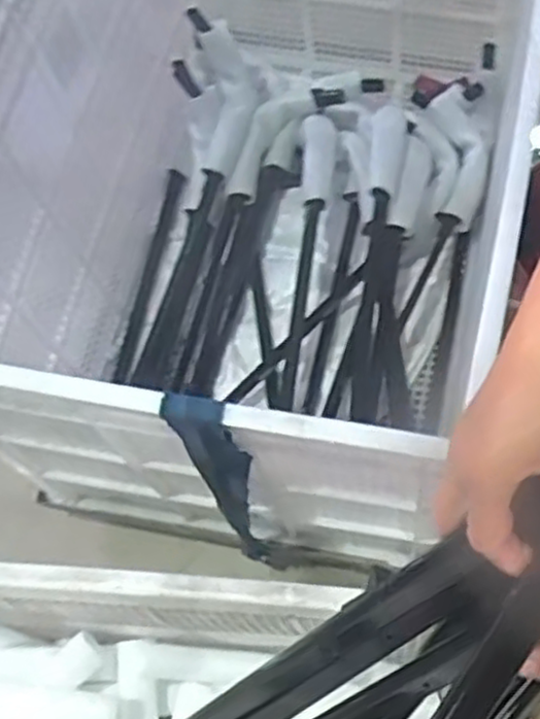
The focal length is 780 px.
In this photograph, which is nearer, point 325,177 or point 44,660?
point 44,660

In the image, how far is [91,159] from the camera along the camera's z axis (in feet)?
4.64

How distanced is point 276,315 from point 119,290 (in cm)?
28.6

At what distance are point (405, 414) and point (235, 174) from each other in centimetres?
56.4

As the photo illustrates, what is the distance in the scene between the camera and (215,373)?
1.44m

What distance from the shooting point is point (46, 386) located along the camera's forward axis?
0.82 metres

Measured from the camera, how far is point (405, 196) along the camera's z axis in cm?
140.5

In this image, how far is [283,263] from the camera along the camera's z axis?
1559 millimetres

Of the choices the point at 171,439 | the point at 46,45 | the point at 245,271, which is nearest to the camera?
the point at 171,439

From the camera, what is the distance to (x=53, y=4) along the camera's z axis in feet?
4.17

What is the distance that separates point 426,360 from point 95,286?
592mm

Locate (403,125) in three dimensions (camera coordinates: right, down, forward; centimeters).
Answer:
(25.6, -42.3, 148.8)

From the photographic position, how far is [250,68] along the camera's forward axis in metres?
1.75

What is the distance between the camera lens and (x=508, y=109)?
1552 millimetres

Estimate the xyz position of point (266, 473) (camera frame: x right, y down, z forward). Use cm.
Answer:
(-0.1, 14.5, 97.0)

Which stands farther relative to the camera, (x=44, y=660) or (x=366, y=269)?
(x=366, y=269)

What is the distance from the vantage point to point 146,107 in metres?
1.57

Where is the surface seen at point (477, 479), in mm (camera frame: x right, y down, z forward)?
(101, 59, 362)

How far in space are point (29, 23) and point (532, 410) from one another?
3.501 ft

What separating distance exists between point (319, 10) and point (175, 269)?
625 mm

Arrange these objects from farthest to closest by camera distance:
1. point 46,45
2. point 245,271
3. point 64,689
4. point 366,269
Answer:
point 245,271, point 366,269, point 46,45, point 64,689

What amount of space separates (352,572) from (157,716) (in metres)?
0.39

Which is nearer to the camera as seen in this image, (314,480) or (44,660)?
(314,480)
